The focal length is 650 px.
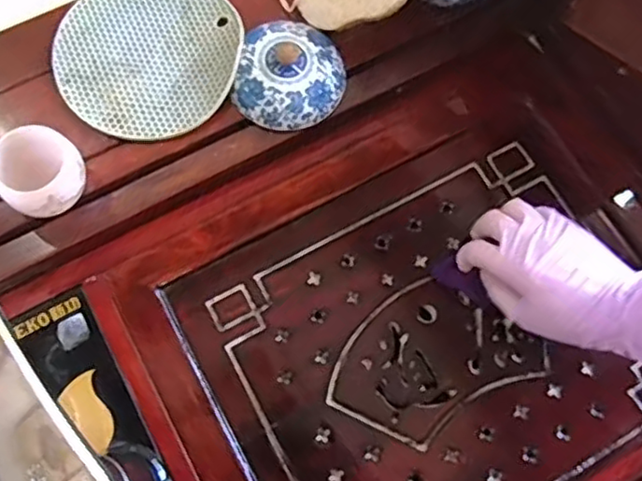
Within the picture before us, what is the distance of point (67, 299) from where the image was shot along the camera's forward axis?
0.510 metres

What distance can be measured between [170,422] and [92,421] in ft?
0.252

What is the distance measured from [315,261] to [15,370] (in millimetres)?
270

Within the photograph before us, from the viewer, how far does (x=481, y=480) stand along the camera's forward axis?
0.499m

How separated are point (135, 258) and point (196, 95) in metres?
0.145

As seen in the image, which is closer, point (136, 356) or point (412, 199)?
point (136, 356)

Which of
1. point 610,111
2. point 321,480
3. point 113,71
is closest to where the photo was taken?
point 321,480

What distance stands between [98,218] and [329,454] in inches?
10.18

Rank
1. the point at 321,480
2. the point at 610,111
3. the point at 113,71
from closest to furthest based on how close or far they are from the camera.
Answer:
the point at 321,480 → the point at 113,71 → the point at 610,111

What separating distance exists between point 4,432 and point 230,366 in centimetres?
20.9

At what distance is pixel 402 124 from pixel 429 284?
0.484 feet

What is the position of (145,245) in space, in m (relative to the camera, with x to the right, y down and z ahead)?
(-0.145, 0.004, 0.526)

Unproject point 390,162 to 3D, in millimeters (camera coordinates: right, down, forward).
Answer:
(61, -70, 580)

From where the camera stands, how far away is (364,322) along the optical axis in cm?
53.0

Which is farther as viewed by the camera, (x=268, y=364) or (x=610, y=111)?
(x=610, y=111)

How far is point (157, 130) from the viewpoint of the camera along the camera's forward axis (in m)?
0.524

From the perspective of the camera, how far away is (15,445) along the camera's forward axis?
0.319m

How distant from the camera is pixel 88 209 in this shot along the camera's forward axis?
51.2cm

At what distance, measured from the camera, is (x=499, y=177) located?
57.7 cm

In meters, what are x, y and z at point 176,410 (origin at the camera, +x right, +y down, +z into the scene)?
(-0.110, 0.129, 0.489)

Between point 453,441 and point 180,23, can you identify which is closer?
point 453,441

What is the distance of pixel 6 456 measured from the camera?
0.318 m

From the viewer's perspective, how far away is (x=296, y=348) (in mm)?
519
